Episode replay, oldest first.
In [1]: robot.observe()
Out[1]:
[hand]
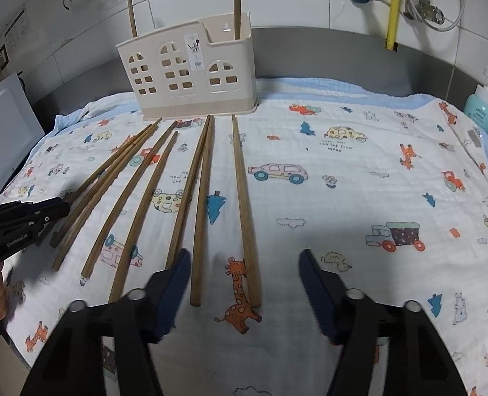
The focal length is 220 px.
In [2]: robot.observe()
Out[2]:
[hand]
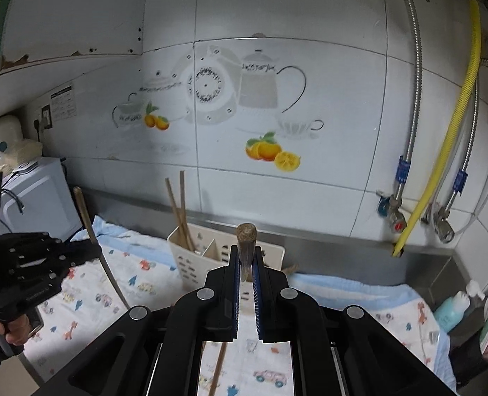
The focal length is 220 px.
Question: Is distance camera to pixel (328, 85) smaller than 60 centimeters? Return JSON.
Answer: {"value": true}

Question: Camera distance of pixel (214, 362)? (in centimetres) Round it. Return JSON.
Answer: {"value_cm": 29}

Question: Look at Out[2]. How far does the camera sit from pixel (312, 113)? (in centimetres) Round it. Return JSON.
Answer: {"value_cm": 32}

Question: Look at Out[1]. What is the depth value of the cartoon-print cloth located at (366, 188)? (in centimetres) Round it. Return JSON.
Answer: {"value_cm": 18}

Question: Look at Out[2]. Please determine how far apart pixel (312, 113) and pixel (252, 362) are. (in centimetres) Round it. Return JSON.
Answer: {"value_cm": 43}

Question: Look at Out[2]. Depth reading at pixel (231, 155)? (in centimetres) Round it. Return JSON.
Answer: {"value_cm": 40}

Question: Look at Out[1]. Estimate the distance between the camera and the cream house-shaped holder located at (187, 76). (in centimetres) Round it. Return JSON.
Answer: {"value_cm": 25}

